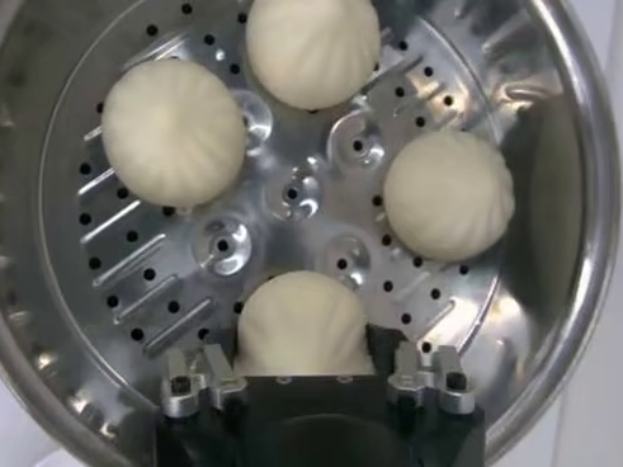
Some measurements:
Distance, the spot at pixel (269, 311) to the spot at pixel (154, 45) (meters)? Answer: approximately 0.166 m
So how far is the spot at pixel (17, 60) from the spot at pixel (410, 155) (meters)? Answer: approximately 0.199 m
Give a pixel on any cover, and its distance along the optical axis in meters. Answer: I can't find the cover in this picture.
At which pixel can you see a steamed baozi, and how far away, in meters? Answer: (303, 324), 0.227 m
